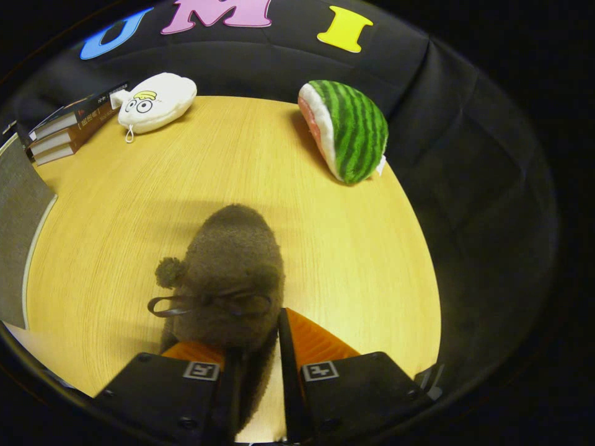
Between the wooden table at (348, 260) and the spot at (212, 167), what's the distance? Around 230 millimeters.
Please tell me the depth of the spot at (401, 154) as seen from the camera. 719 millimeters or so.
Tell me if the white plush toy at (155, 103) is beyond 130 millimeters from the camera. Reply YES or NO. YES
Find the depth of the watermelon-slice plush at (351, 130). The watermelon-slice plush at (351, 130) sits about 264 millimeters away.
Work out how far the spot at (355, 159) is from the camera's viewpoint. 281 millimeters from the camera.
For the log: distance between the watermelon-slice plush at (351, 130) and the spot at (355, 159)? Roughly 51 millimeters.
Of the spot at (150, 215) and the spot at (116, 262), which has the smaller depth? The spot at (116, 262) is in front.
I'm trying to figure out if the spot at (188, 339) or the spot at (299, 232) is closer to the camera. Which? It looks like the spot at (188, 339) is nearer.
